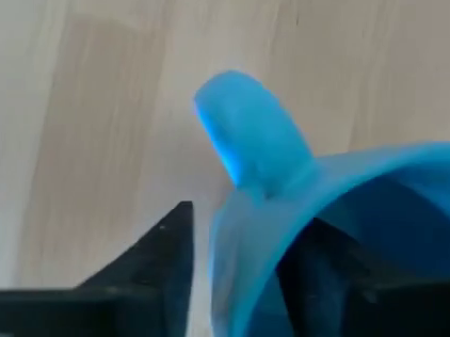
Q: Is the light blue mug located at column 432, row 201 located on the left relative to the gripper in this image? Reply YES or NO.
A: NO
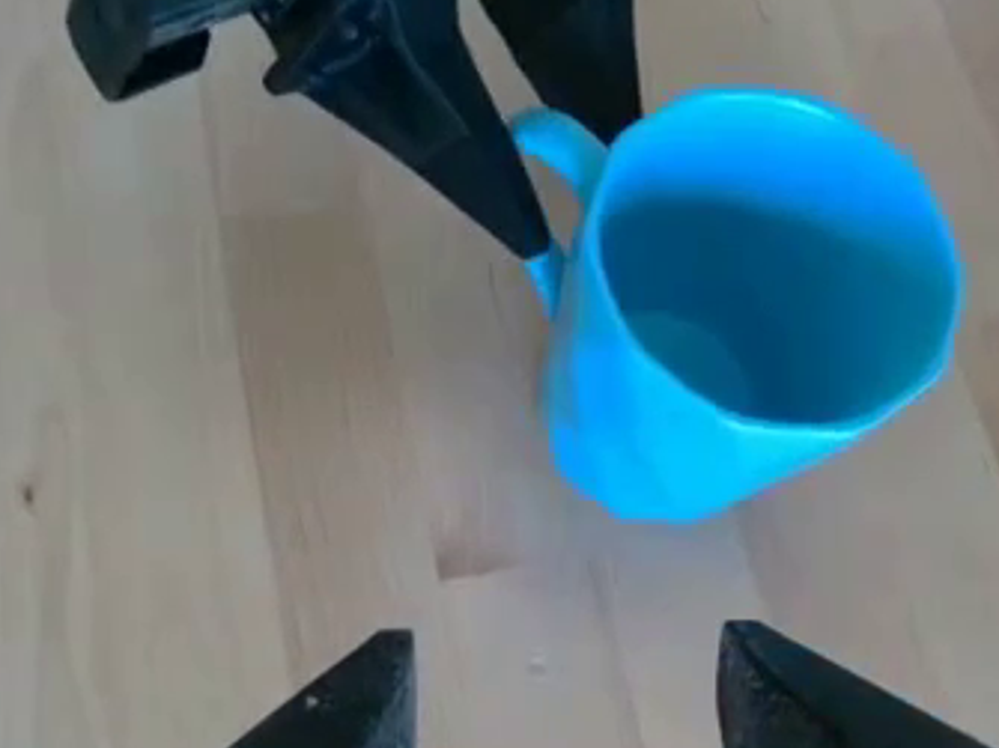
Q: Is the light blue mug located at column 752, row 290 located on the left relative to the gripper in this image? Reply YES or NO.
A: NO
